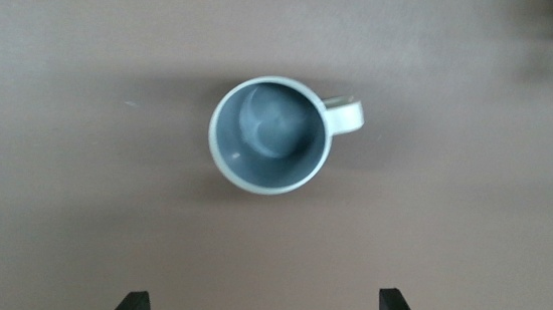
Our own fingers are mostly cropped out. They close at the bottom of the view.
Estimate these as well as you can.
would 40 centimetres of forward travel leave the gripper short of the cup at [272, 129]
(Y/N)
N.
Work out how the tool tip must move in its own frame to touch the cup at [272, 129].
Left 0.5 centimetres, up 5.9 centimetres, forward 19.8 centimetres.
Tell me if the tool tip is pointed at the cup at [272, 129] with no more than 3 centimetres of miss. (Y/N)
N.
